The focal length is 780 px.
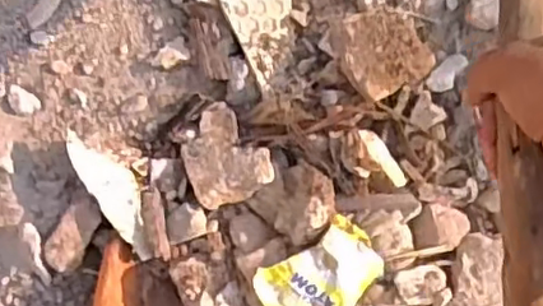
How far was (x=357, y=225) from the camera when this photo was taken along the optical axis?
73.4cm

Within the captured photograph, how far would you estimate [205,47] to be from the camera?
30.73 inches

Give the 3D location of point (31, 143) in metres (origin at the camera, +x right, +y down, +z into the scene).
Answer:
(-0.242, -0.009, 0.798)

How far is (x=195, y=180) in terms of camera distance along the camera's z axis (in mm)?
760

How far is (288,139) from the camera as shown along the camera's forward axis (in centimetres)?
77.1

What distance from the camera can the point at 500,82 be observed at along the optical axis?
1.451 ft

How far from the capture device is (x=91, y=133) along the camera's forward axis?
800 mm

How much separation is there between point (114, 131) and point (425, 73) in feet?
1.049

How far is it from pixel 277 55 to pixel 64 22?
213mm

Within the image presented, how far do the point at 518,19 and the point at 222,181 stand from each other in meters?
0.347

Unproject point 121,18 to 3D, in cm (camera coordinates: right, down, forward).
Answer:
(-15.0, -13.4, 79.5)

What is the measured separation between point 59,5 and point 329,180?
31.8 centimetres

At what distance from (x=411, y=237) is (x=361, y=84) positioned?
0.519 feet

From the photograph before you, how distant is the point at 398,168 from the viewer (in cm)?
74.9

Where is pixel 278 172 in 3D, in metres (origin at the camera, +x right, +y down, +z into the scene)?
(0.007, 0.020, 0.783)

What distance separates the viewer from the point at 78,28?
0.788 m

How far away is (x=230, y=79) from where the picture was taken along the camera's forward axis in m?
0.790

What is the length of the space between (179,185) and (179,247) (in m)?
0.062
